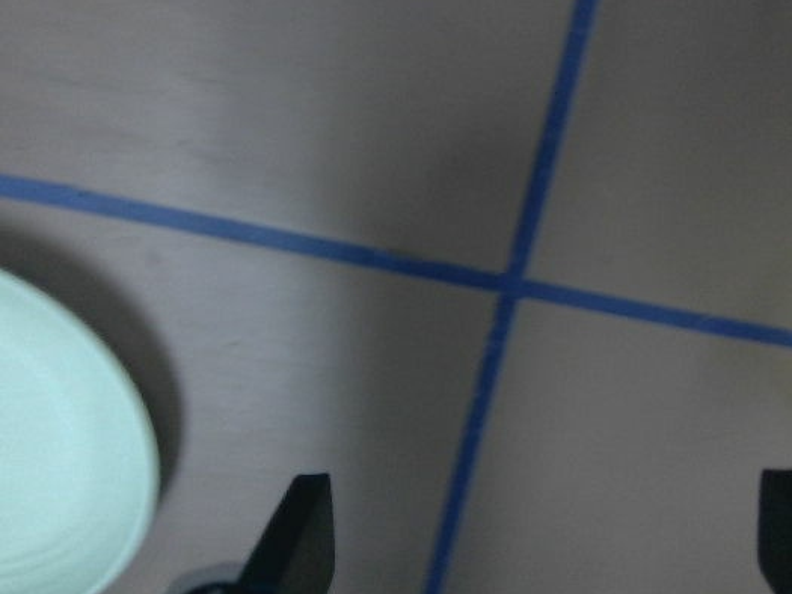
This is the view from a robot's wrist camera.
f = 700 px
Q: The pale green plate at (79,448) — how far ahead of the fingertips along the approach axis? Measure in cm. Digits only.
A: 18.7
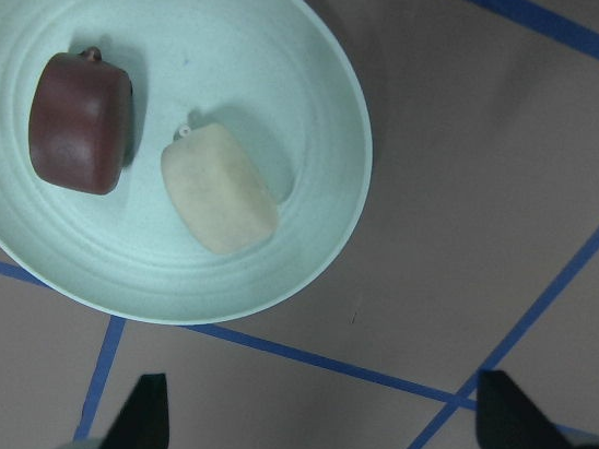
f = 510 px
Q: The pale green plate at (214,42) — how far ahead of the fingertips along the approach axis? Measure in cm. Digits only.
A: 8.3
